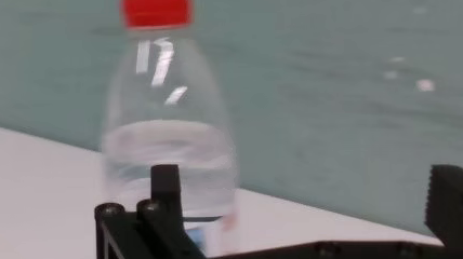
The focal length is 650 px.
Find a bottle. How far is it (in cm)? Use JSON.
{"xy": [162, 130], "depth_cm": 28.7}
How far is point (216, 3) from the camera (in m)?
0.614
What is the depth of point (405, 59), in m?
0.513
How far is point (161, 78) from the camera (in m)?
0.291
